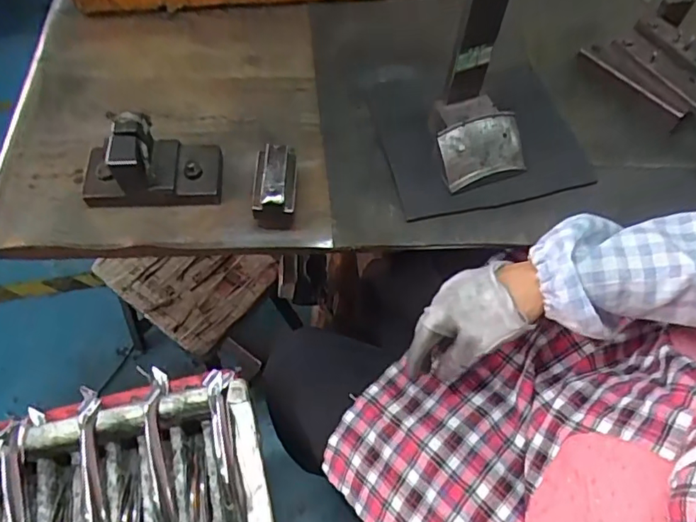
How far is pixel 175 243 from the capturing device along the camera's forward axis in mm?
531

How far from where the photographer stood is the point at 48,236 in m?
0.534

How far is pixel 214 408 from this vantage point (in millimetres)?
576

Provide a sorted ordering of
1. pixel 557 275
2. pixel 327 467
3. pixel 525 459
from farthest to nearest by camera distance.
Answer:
pixel 327 467 → pixel 525 459 → pixel 557 275

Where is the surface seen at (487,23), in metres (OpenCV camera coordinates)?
(0.130, -0.220, 0.506)

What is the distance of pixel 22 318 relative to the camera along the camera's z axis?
1.165 meters

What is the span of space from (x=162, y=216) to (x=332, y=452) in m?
0.287

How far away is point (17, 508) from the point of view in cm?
52.8

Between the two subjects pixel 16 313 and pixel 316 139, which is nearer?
pixel 316 139

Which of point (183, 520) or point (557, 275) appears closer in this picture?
point (557, 275)

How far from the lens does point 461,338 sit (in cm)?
46.0

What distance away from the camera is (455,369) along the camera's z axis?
482mm

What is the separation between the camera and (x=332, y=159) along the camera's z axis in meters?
0.601

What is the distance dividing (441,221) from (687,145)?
0.290 m

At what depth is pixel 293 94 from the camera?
0.631 m

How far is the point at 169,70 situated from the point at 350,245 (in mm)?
332

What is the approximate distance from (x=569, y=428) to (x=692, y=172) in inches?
13.13

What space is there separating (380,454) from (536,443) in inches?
5.49

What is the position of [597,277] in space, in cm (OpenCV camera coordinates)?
(19.0, 1.3, 41.7)

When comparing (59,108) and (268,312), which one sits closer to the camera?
(59,108)

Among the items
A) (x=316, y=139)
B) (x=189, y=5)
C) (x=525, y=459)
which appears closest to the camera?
(x=525, y=459)

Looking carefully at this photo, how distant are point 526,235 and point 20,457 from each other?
557mm

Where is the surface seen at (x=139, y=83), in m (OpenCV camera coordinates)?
(-0.246, -0.209, 0.643)
